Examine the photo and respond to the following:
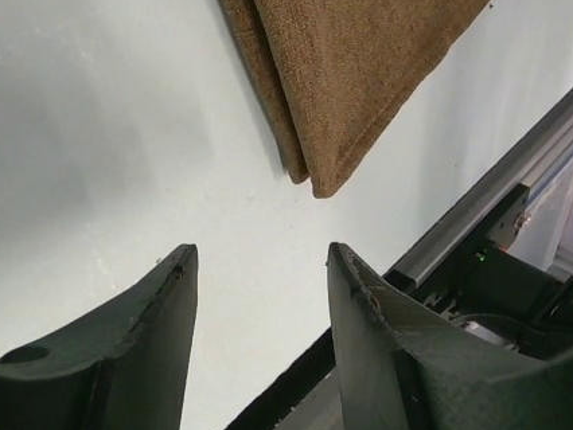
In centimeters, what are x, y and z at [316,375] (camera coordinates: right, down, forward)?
(1.9, 10.2, 34.0)

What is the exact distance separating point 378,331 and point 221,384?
7.48 inches

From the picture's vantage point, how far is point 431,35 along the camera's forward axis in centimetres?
25.2

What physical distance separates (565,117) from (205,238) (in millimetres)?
445

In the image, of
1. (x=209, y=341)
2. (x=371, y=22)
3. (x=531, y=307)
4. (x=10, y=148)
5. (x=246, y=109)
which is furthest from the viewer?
(x=531, y=307)

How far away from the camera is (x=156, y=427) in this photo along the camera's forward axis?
98 millimetres

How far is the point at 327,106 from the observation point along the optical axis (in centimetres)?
20.5

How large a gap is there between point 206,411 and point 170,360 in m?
0.167

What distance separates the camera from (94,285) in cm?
17.4

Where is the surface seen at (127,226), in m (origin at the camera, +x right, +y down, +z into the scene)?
(-0.053, 0.004, 0.173)

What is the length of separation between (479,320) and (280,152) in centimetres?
28.0

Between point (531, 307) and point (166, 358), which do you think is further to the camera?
point (531, 307)

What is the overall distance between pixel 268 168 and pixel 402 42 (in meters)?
0.087

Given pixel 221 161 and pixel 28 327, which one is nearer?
pixel 28 327

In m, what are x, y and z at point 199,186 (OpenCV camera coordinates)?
(-0.032, -0.011, 0.190)

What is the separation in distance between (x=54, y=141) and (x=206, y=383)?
0.151m

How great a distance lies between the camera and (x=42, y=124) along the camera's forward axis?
0.136 metres

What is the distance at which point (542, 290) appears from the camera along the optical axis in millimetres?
401

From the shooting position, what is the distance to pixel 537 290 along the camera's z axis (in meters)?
0.402

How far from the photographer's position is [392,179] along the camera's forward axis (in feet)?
0.977

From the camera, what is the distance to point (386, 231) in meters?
0.324

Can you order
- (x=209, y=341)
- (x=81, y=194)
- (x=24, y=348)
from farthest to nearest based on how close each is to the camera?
(x=209, y=341) → (x=81, y=194) → (x=24, y=348)

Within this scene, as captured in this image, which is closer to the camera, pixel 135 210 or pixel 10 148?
pixel 10 148
